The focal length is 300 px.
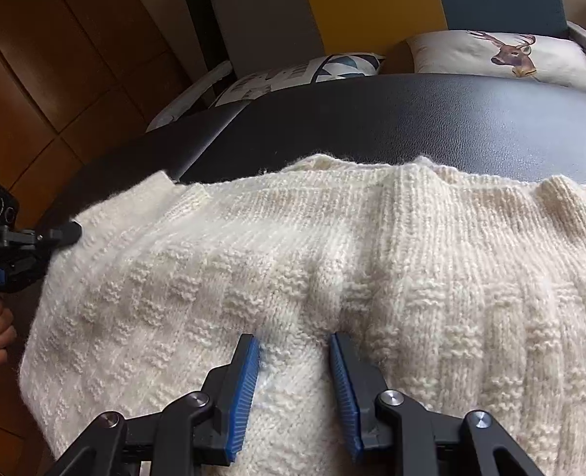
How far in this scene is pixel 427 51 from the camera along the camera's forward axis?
0.56 meters

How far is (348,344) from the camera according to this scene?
0.315 feet

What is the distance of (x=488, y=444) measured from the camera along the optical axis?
0.05 metres

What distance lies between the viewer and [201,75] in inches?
53.15

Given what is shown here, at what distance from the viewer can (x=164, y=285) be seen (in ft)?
0.47

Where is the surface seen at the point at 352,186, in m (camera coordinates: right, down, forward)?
(0.032, -0.028, 0.162)

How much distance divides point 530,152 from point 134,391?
306 mm

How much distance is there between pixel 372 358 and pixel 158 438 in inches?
2.91

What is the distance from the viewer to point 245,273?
0.432 ft

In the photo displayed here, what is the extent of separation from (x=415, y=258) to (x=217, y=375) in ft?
0.28

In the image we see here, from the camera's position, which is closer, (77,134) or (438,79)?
(438,79)

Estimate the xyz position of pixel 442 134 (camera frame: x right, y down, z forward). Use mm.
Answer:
(129, -92, 228)

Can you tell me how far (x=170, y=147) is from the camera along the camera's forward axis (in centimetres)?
46.4

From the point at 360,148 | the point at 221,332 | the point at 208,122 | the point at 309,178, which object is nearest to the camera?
the point at 221,332

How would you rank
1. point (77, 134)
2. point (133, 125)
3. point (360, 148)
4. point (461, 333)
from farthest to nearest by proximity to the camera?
point (133, 125)
point (77, 134)
point (360, 148)
point (461, 333)

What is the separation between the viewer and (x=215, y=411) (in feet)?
0.23

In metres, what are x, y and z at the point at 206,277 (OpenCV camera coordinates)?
(-0.041, 0.018, 0.137)

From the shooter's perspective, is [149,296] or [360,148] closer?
[149,296]

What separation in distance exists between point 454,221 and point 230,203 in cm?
13.5

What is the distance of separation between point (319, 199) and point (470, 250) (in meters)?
0.08

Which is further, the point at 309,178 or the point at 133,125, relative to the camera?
the point at 133,125

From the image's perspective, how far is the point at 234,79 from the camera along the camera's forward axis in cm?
100.5

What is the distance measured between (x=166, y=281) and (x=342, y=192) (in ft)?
0.34
